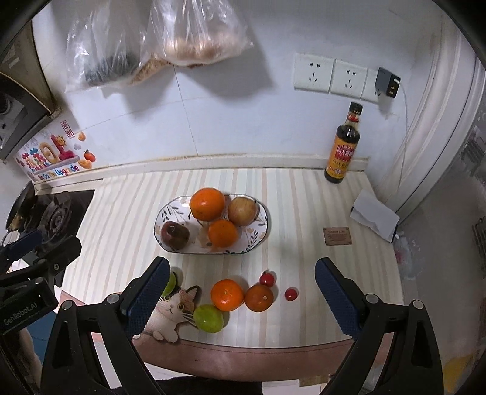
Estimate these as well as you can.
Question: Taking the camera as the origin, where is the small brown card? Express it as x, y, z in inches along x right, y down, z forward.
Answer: (9.3, 2.9, 16.6)

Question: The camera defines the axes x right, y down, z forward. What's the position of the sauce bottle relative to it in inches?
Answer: (10.2, -5.7, 16.3)

